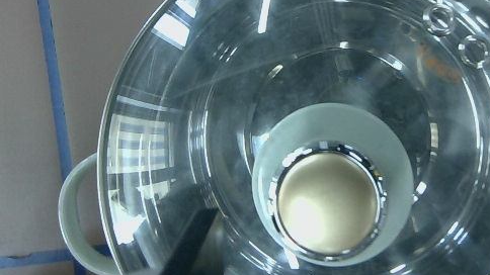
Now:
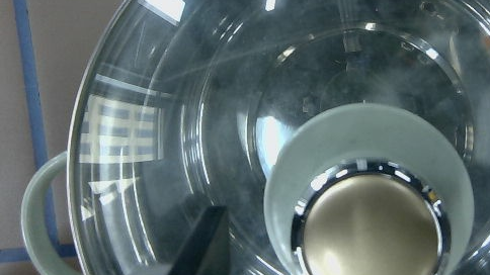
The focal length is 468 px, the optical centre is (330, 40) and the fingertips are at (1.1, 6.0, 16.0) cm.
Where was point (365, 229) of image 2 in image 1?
[320, 192]
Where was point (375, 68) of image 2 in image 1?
[351, 80]
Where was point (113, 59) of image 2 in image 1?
[131, 81]
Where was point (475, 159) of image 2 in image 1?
[440, 155]
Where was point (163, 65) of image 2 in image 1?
[171, 84]
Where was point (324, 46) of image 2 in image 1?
[307, 62]
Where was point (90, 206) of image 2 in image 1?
[117, 210]
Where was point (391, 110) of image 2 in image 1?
[348, 108]
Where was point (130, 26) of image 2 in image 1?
[144, 53]
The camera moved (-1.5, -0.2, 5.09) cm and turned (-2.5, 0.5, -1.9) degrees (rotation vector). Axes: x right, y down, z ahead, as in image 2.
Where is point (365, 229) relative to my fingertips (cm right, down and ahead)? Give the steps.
In image 1: (320, 192)
Lens distortion: small
Without the rotation = (320, 192) rotated by (2.5, -0.5, 1.9) degrees = (311, 169)
Shift in y = 169 - 229 = -60 px
Pixels from centre = 169 - 40 = 129 px
Depth = (focal length × move down - pixels from centre × move ahead) / shift = (468 × (-0.2) - 129 × 5.09) / (-60) = (-93.6 - 656.61) / (-60) = -750.21 / (-60) = 12.5 cm
Right of the camera = (x - centre x) × depth / focal length = (365 - 330) × 12.5 / 468 = 0.9 cm
Down from the camera = (y - centre y) × depth / focal length = (229 - 40) × 12.5 / 468 = 5.0 cm
From the fingertips = (right, down, depth) - fingertips = (0.9, 5.0, 12.5) - (1.1, 6.0, 16.0) = (-0.2, -1.0, -3.5) cm
Is that point where the fingertips would close? maybe
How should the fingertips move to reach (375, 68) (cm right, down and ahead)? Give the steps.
In image 1: (351, 80)
Lens distortion: small
Without the rotation = (351, 80) rotated by (2.5, -0.5, 1.9) degrees = (346, 60)
Shift in x = 346 - 375 = -29 px
Pixels from centre = 346 - 330 = 16 px
Depth = (focal length × move right - pixels from centre × move ahead) / shift = (468 × (-1.5) - 16 × 5.09) / (-29) = (-702 - 81.44) / (-29) = -783.44 / (-29) = 27.0 cm
Right of the camera = (x - centre x) × depth / focal length = (375 - 330) × 27.0 / 468 = 2.6 cm
Down from the camera = (y - centre y) × depth / focal length = (68 - 40) × 27.0 / 468 = 1.6 cm
From the fingertips = (right, down, depth) - fingertips = (2.6, 1.6, 27.0) - (1.1, 6.0, 16.0) = (1.5, -4.4, 11.0) cm
Is that point where the fingertips would close? no
